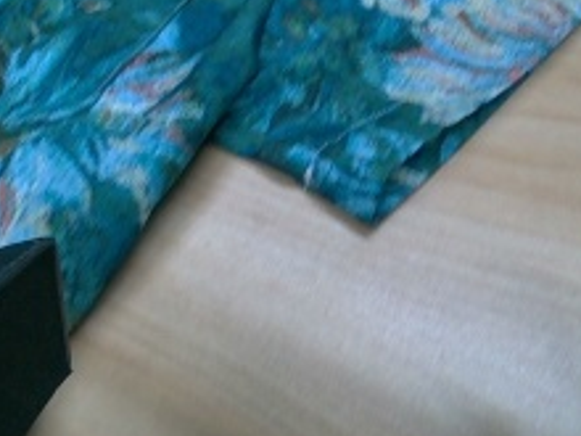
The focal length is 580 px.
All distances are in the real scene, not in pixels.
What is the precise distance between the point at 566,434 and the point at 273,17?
0.135m

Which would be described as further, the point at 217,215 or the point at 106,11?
the point at 106,11

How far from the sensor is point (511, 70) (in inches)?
6.34

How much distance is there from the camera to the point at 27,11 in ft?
0.592

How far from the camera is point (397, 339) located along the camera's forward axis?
126 mm

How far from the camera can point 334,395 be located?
12.1 centimetres

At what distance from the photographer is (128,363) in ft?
0.412

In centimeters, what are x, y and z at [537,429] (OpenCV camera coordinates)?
(5.0, 4.3, 11.6)

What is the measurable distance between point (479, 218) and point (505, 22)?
7.1 cm

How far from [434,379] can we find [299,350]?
29mm

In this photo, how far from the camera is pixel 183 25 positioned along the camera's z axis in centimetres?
17.4

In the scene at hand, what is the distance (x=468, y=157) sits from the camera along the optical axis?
0.151 m

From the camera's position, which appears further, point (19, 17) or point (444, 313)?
point (19, 17)

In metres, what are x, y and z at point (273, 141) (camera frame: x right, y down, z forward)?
(-0.004, -0.020, 0.152)

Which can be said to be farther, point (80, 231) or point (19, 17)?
point (19, 17)

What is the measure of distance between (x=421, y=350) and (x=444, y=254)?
2.5cm

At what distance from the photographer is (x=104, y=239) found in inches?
5.00

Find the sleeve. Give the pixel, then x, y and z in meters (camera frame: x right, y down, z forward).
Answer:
(444, 59), at (0.045, -0.046, 0.168)
